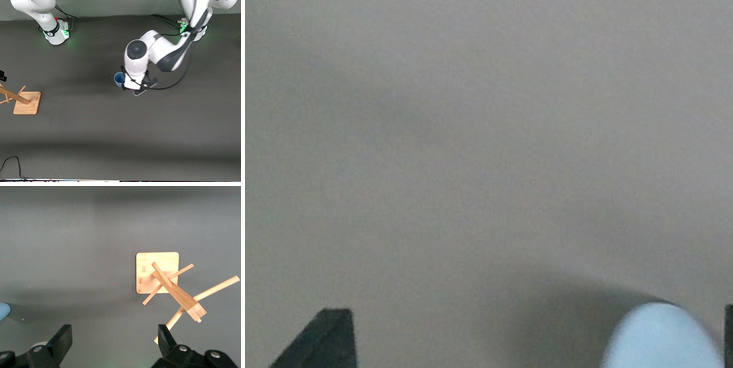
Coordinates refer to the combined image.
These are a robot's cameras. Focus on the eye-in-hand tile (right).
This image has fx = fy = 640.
distance camera to pixel column 484, row 51 (metres) = 0.381
viewer distance to pixel column 712, row 284 (metres) = 0.394
pixel column 656, row 83 z-depth (metres) = 0.364
